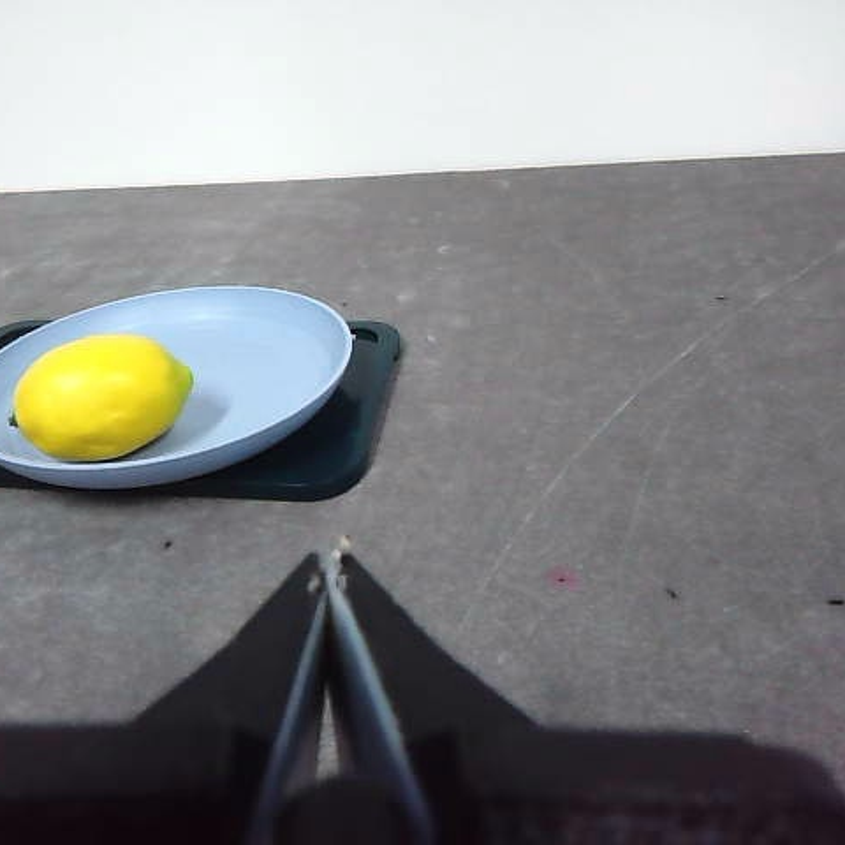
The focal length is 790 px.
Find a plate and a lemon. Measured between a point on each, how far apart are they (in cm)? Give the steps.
Plate: at (266, 351), depth: about 45.0 cm
Lemon: at (97, 396), depth: about 34.5 cm
Offset in the image plane: about 7.1 cm
Depth offset = 45.0 - 34.5 = 10.5 cm
Distance = sqrt(offset in the image plane^2 + depth offset^2) = sqrt(7.1^2 + 10.5^2) = 12.7 cm
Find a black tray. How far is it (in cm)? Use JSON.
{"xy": [321, 462], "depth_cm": 36.5}
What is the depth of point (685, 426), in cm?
37.0
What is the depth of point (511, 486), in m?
0.35
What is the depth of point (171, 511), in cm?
35.6
